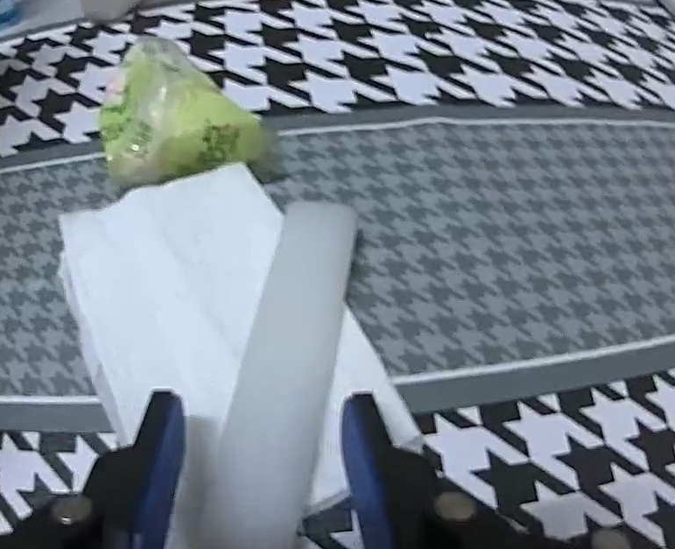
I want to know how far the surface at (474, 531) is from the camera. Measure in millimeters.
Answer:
76 millimeters
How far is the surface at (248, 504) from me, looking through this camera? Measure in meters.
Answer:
0.118 meters
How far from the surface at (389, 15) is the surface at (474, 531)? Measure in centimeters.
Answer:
25.1 centimeters
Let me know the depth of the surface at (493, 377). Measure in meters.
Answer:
0.145 meters
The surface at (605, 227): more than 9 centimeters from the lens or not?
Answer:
yep
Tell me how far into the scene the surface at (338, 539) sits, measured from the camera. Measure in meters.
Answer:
0.120 meters
